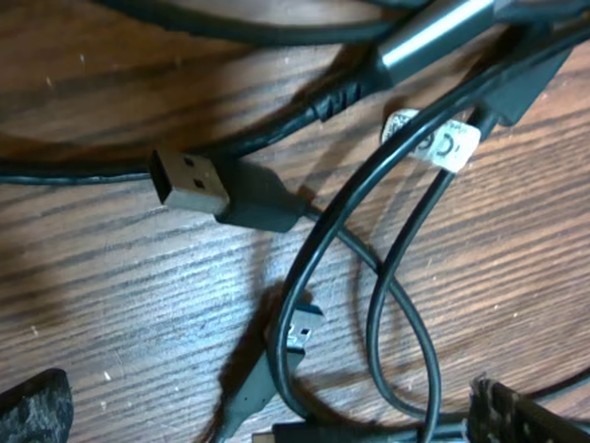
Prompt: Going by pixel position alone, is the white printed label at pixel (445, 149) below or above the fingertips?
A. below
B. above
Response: B. above

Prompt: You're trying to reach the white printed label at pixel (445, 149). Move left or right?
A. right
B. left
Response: A. right

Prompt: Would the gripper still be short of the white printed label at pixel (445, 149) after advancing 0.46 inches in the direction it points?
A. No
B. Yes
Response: B. Yes

